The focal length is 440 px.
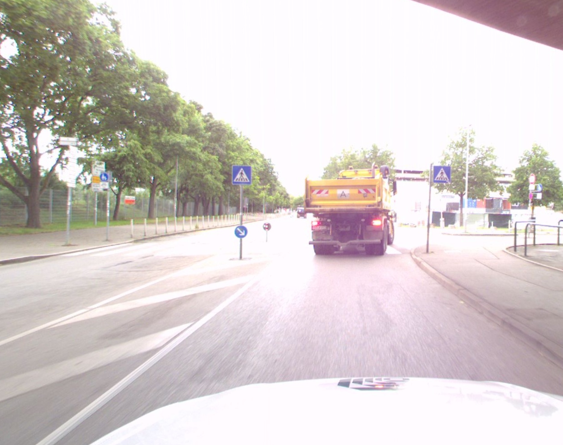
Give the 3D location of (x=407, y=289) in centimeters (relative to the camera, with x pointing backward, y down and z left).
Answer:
(-793, 125, -239)

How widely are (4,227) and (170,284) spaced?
2077 centimetres

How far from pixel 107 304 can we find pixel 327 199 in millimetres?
7910

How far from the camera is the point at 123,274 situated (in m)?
11.4

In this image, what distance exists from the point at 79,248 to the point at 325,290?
44.6 feet

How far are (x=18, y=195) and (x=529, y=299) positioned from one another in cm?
2698

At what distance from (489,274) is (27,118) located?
21928 mm

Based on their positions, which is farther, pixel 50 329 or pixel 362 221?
pixel 362 221

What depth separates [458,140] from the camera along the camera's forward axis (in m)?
43.2

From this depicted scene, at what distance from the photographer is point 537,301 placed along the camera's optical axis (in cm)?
597

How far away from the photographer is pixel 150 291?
8767 millimetres

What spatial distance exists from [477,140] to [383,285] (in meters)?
42.5

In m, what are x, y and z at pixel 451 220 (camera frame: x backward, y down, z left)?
(-48.22, -0.26, -19.93)

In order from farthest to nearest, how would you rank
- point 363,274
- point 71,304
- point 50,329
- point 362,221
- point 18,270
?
point 362,221 → point 18,270 → point 363,274 → point 71,304 → point 50,329

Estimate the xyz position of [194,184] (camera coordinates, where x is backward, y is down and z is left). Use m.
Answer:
(-51.87, -4.23, 9.02)

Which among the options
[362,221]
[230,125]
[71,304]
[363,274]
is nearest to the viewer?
[71,304]

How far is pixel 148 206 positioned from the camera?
50220 millimetres

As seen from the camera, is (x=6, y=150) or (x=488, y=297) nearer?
(x=488, y=297)

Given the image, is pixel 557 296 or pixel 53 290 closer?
pixel 557 296

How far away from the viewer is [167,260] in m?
14.6

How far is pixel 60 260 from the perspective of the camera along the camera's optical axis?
604 inches

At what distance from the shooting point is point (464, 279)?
26.5 feet

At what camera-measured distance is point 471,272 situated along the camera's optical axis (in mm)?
9053
